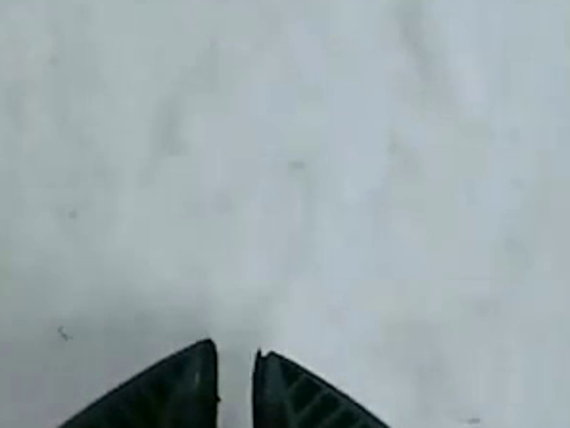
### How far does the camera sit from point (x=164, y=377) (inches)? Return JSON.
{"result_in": 5.1}

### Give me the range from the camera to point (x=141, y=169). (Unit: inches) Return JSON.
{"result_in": 6.8}

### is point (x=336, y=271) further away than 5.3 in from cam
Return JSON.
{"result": true}

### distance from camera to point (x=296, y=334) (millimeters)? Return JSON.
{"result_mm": 170}

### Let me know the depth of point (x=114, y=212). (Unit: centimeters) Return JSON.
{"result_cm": 17.1}

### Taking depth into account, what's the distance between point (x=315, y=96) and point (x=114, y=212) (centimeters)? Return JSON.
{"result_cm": 4.7}

